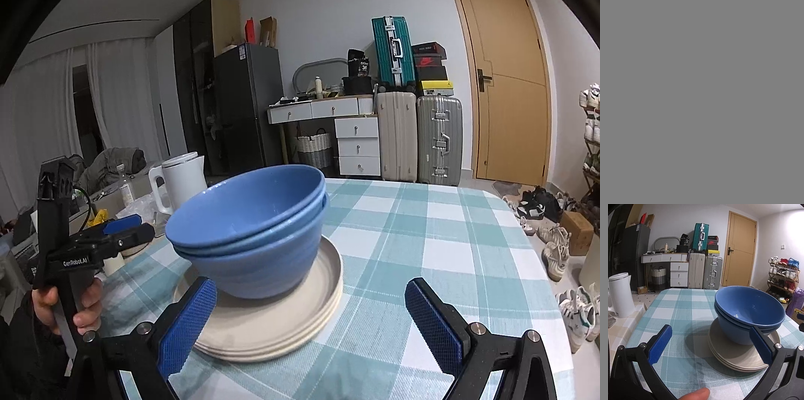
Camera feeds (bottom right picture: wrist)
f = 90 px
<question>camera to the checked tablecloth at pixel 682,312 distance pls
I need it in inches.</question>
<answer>It's about 16.0 in away.</answer>
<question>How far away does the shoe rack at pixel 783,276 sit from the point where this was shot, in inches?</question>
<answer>Roughly 54.3 in.</answer>
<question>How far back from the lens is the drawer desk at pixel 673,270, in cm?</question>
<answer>It's about 185.6 cm away.</answer>
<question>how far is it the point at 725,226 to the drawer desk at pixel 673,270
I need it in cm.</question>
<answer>~197.9 cm</answer>
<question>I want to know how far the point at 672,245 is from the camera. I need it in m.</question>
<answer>About 2.057 m.</answer>
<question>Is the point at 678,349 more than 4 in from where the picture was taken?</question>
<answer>Yes.</answer>
